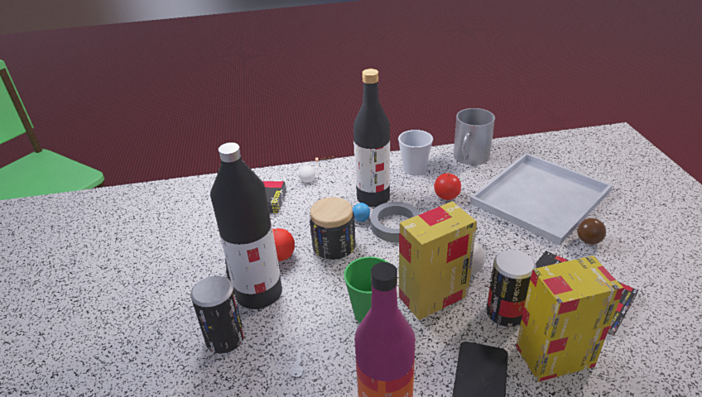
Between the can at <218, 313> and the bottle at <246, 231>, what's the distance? 135mm.
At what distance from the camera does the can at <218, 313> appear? 830mm.
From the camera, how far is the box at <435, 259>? 860mm.
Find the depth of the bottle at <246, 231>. 858mm.
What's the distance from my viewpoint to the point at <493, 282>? 873mm.
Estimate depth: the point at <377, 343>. 636mm.
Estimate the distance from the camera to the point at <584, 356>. 810mm.
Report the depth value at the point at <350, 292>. 881mm.
